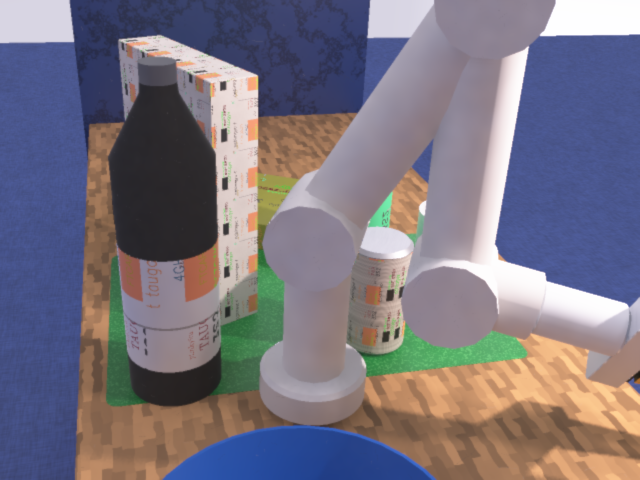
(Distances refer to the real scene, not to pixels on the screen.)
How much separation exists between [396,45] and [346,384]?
186.78 inches

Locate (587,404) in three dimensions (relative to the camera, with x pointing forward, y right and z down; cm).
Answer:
(69.1, 26.0, 16.0)

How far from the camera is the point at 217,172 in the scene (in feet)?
2.285

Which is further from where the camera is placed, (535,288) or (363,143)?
(535,288)

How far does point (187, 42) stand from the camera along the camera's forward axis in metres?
1.333

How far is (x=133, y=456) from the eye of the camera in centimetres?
60.5

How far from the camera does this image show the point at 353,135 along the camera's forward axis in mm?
543

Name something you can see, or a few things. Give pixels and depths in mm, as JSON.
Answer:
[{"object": "can", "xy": [378, 291], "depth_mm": 705}]

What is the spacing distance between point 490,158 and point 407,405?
0.892 ft

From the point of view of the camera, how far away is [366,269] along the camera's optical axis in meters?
0.698

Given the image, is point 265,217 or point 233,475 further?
point 265,217

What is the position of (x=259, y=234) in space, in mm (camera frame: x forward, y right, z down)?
(930, -79, -7)

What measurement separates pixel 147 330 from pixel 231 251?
0.152m

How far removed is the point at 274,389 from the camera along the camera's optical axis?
2.106 ft

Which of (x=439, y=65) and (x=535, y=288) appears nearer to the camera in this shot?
(x=439, y=65)

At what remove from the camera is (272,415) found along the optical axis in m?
0.658

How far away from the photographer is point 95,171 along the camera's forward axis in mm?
1151

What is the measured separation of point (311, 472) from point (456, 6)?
0.373 metres
